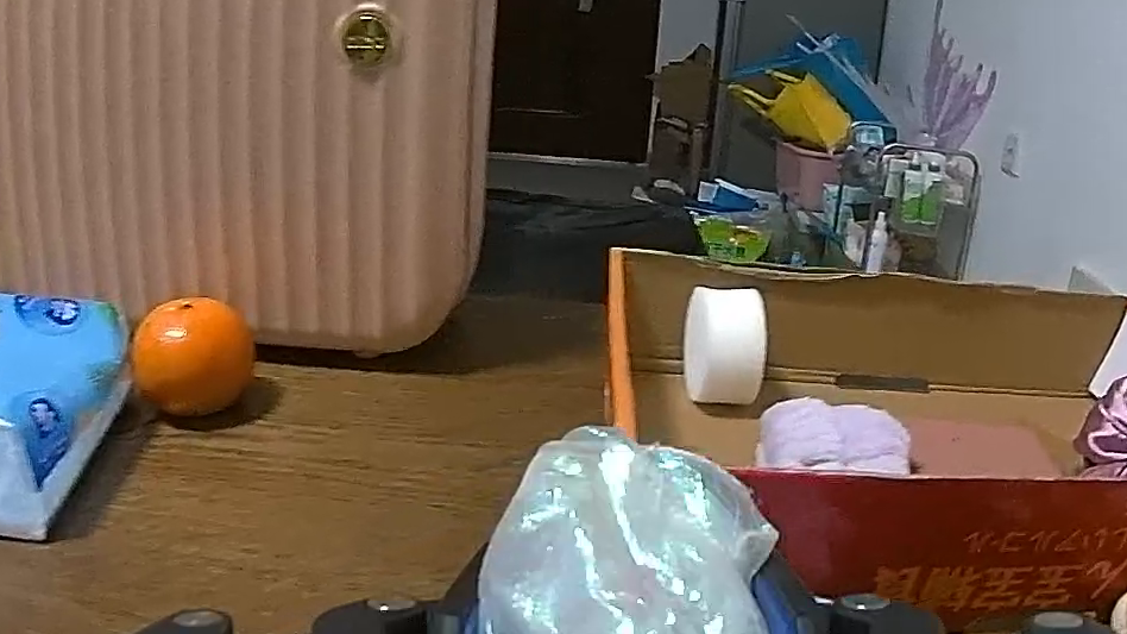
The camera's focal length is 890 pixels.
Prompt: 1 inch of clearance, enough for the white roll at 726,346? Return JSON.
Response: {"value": false}

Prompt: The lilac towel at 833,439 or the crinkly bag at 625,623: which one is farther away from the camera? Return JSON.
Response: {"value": "lilac towel"}

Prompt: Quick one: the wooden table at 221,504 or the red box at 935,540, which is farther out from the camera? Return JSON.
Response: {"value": "wooden table"}

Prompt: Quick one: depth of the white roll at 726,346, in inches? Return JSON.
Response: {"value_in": 17.4}

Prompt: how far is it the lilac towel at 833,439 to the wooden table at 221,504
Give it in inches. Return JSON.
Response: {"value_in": 10.0}

